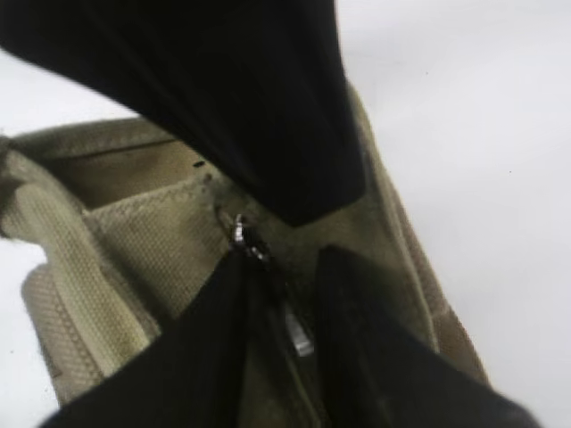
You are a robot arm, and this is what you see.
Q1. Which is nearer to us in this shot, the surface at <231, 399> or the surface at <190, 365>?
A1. The surface at <190, 365>.

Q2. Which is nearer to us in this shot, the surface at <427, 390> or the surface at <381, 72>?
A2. The surface at <427, 390>.

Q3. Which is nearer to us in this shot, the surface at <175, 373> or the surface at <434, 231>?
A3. The surface at <175, 373>.

